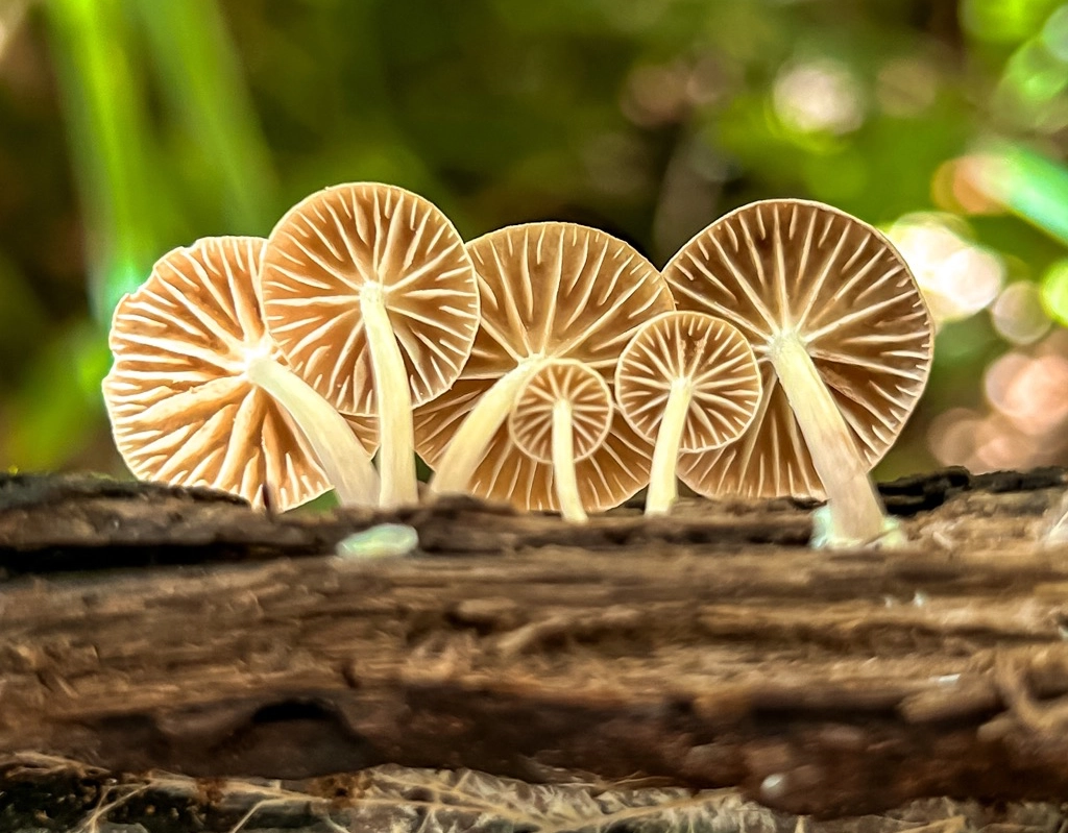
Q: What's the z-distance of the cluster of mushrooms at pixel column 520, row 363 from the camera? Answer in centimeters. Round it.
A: ~10 centimeters.
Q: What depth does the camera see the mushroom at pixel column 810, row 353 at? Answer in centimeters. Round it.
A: ~10 centimeters.
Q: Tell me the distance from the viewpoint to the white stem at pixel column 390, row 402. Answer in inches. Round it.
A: ~3 inches.
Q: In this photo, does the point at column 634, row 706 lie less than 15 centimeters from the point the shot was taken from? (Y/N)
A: Y.
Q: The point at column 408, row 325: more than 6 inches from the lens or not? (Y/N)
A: N.
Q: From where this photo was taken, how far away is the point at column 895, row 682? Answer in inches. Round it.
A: ~3 inches.
